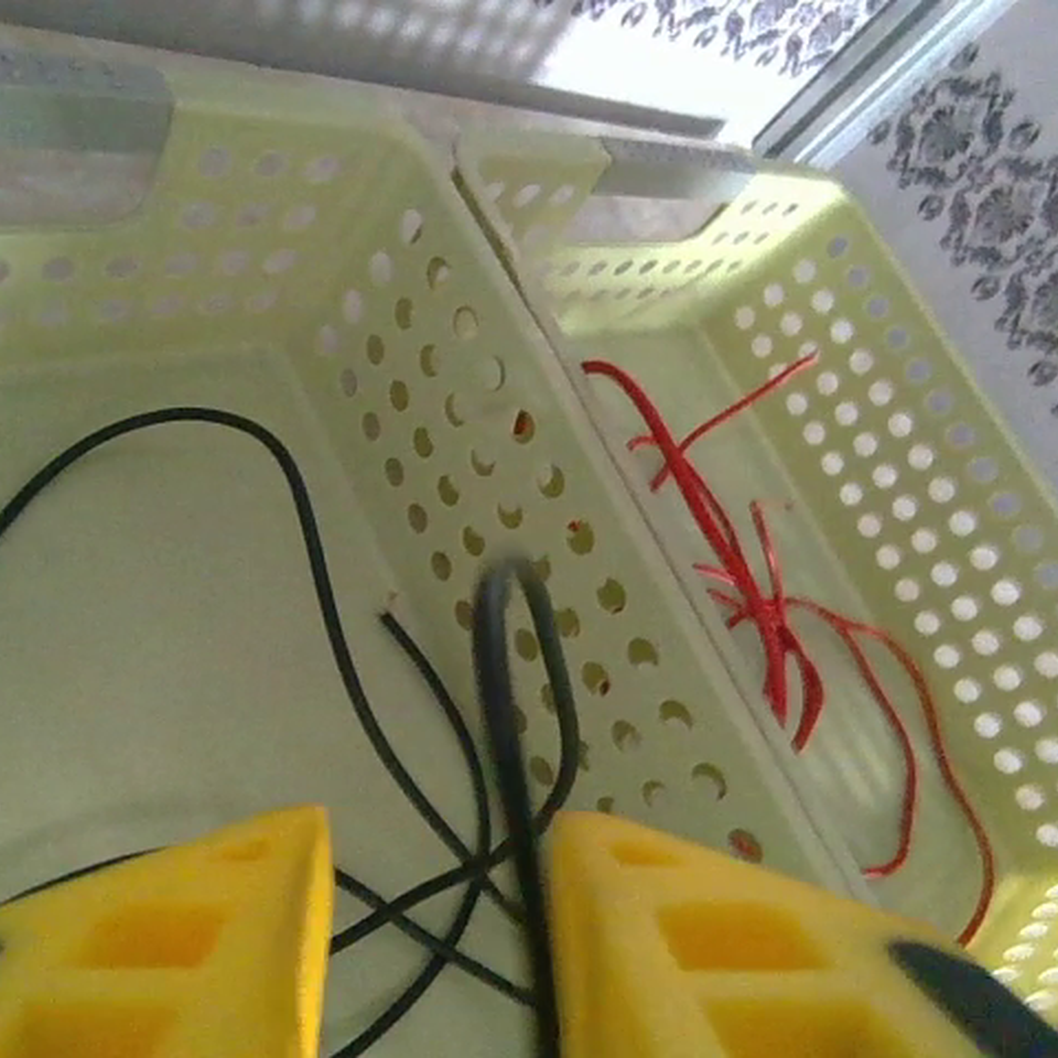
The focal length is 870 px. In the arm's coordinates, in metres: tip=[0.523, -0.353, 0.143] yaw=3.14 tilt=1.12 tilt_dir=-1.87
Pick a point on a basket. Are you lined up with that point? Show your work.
Basket: pixel (924, 527)
Spot straight below the gripper: (150, 964)
Offset right in the image ≈ 0.262 m
Offset up in the image ≈ 0.169 m
Image right, in the arm's axes = (cos(yaw), sin(yaw)) = (cos(3.14), sin(3.14)) = (-1.000, 0.002)
Image up, in the arm's axes = (-sin(yaw), cos(yaw)) = (-0.002, -1.000)
Move = offset right × image right + offset up × image up = 0.262 × (-1.000, 0.002) + 0.169 × (-0.002, -1.000) = (-0.262, -0.168) m
Goal = tip + move = (0.523, -0.353) + (-0.262, -0.168) = (0.261, -0.521) m
Length of the move = √((-0.262)² + (-0.168)²) = 0.311 m
Lined up (within 0.02 m)? 0.311 ≥ 0.02, so no
